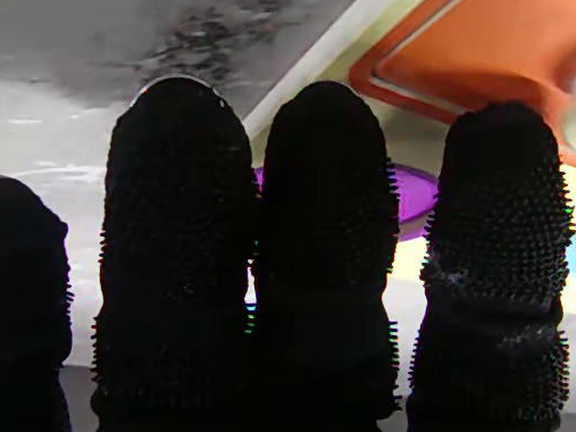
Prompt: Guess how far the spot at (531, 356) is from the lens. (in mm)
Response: Maybe 98 millimetres.

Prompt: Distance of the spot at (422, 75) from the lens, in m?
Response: It's 0.09 metres away.

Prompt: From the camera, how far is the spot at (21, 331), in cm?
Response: 9 centimetres.

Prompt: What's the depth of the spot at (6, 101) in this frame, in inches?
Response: Depth: 4 inches.

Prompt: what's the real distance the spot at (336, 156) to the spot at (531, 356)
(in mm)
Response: It comes to 45 millimetres.

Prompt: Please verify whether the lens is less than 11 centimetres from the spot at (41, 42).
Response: Yes.

